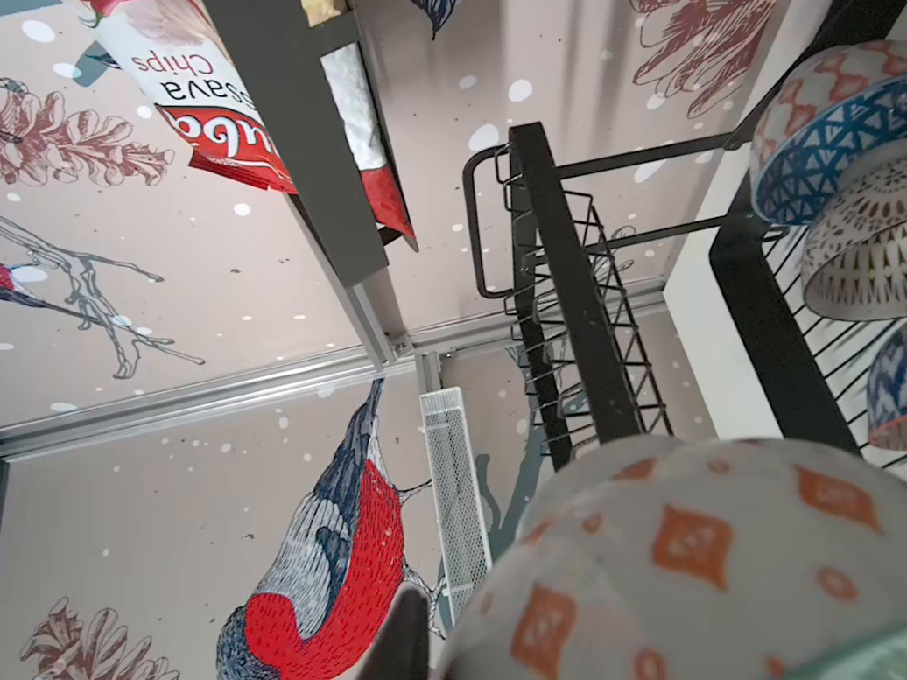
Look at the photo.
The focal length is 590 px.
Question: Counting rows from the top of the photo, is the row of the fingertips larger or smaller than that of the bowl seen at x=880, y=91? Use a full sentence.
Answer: The row number is larger for the fingertips.

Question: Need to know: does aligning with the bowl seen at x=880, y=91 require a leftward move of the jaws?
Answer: no

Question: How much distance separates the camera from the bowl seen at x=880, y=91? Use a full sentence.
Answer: The bowl seen at x=880, y=91 is at a depth of 27.5 centimeters.

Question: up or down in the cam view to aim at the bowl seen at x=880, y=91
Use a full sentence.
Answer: For the jaws to point directly at the bowl seen at x=880, y=91, the camera frame direction is up.

